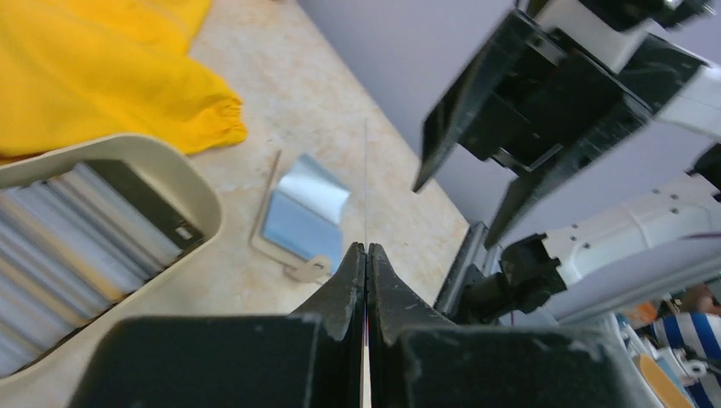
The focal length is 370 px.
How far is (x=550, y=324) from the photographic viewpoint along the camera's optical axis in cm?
81.0

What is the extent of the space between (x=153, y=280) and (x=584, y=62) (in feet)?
0.961

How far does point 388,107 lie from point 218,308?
68.3cm

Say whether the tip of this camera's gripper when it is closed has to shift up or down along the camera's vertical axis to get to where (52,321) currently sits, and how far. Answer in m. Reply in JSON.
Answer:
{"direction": "down", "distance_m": 0.039}

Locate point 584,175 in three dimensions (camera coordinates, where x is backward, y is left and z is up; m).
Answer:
(-0.751, -0.449, 0.059)

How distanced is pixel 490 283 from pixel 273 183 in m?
0.356

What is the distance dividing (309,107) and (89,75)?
349 mm

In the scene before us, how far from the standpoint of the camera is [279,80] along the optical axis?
557 millimetres

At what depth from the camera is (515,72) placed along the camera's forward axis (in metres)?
0.241

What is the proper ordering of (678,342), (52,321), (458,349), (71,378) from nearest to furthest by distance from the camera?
(458,349), (52,321), (71,378), (678,342)

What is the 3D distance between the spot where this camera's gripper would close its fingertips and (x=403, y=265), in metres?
0.379

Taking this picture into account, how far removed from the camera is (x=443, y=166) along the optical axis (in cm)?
86.0

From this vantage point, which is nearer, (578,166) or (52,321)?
(52,321)

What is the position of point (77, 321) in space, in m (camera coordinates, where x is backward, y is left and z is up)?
(-0.188, 0.149, -0.061)

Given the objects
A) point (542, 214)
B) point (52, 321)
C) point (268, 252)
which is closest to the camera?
point (52, 321)

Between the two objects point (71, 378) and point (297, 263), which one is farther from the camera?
point (297, 263)

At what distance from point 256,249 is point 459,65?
24.88 inches

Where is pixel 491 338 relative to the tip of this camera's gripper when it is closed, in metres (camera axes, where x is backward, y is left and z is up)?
(0.117, -0.011, 0.007)

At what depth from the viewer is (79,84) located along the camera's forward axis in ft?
0.823

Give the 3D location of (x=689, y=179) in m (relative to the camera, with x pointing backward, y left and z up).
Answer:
(-0.440, -0.391, 0.030)

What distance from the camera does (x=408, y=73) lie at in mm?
833

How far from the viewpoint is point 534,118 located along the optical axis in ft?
0.809

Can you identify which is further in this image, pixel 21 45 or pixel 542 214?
pixel 542 214

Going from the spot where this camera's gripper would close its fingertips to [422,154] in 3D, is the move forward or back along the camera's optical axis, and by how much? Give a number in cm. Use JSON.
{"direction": "forward", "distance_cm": 11.7}

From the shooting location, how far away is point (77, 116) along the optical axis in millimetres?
238

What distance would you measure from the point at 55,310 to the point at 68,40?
0.176m

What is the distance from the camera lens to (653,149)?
690mm
